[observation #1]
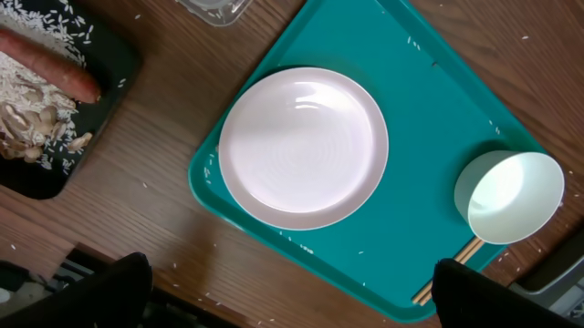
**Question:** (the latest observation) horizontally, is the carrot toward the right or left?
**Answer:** left

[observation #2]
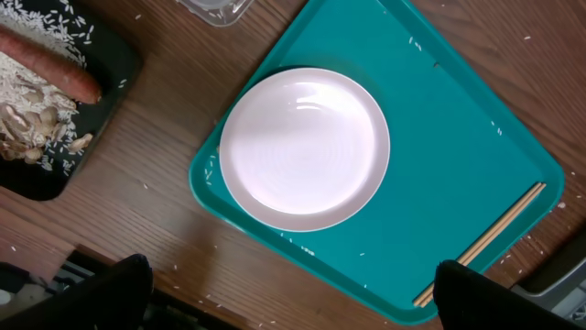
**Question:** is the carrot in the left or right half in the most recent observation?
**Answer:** left

